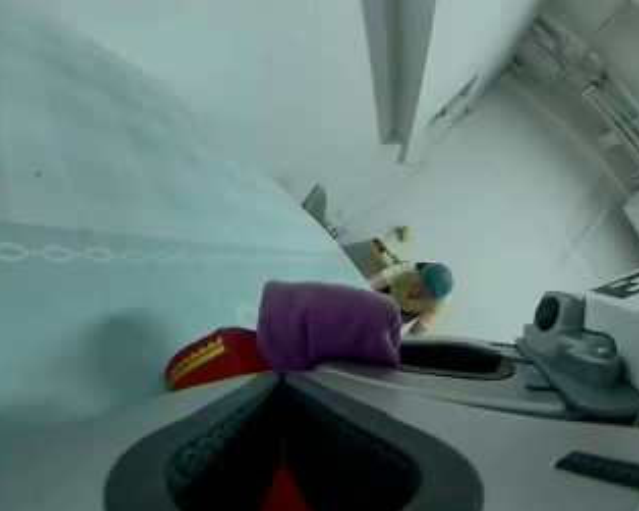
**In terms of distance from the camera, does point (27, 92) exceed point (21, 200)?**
yes

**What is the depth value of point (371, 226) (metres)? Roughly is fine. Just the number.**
2.98

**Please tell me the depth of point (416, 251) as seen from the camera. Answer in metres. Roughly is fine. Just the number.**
2.92

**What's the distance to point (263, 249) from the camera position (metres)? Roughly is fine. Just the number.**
0.39

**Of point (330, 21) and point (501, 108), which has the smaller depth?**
point (330, 21)

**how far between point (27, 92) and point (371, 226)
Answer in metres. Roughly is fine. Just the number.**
2.92

